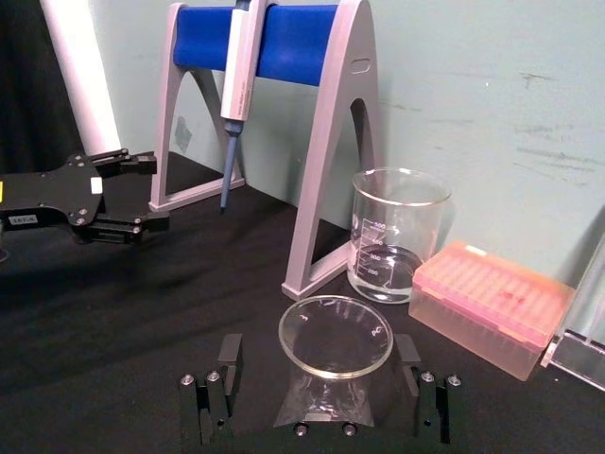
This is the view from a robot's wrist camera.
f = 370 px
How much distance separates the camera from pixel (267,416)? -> 10.6 inches
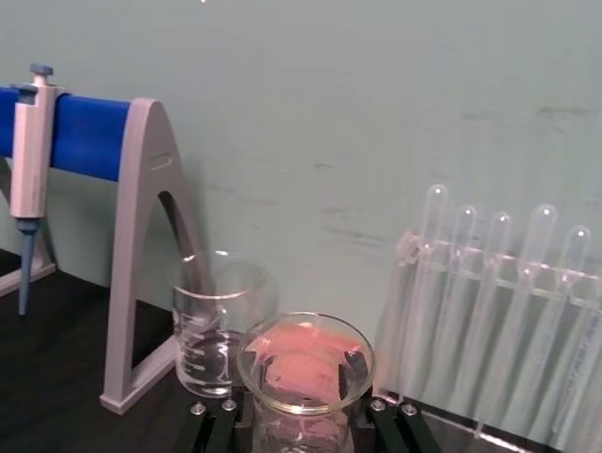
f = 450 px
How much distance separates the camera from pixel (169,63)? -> 17.8 inches
